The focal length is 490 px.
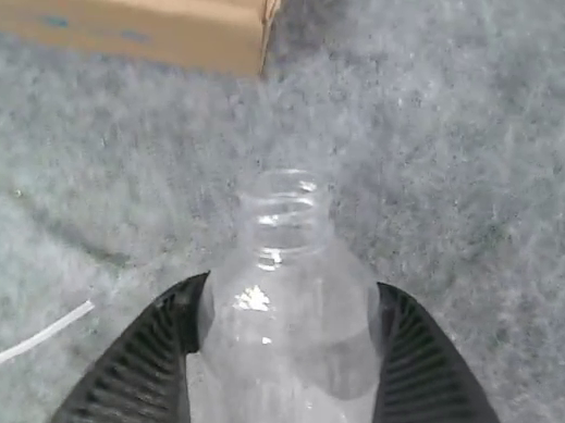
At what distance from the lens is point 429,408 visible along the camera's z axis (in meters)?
0.09

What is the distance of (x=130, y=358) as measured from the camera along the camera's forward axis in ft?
0.33

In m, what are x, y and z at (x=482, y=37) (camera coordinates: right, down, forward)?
(0.082, -0.071, 0.199)

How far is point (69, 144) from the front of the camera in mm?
186

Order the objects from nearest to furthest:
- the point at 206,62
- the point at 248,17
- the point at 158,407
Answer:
1. the point at 158,407
2. the point at 248,17
3. the point at 206,62

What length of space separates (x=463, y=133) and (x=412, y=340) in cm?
11.8

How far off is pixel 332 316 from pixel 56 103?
13.2 centimetres

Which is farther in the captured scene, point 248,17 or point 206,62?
point 206,62

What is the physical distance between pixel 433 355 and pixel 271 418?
5.0 centimetres

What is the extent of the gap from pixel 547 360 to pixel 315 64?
0.501 ft

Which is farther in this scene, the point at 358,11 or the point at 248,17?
the point at 358,11

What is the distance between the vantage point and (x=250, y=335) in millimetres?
124

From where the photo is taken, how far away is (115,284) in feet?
0.60

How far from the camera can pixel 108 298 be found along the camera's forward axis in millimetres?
183

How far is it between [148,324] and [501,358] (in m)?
0.15

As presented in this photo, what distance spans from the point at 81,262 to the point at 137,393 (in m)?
0.10

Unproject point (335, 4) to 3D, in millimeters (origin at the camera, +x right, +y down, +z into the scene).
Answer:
(21, -82, 195)

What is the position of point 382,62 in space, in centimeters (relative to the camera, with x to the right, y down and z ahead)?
(4.0, -6.0, 19.5)

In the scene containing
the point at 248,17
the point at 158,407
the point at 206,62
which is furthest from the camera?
the point at 206,62

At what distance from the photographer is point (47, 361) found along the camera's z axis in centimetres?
18.2

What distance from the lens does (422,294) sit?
19.4 cm

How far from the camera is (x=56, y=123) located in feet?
0.61

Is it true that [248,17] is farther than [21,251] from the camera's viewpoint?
No
